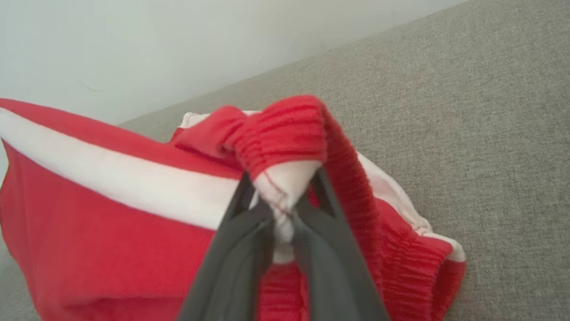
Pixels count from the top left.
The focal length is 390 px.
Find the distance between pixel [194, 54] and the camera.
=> 58.3 centimeters
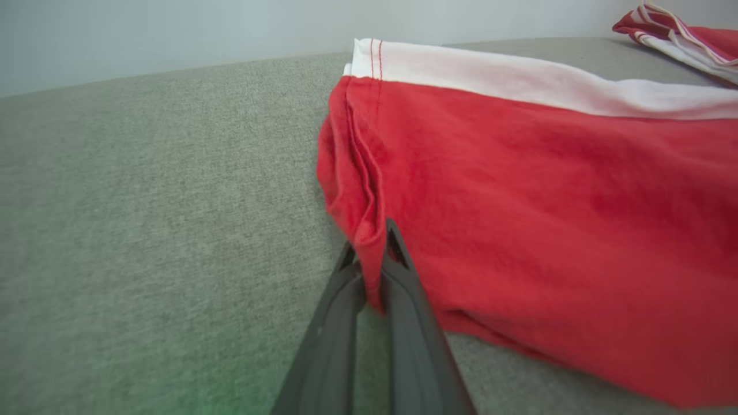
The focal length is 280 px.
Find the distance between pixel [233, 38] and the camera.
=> 29.9 centimeters
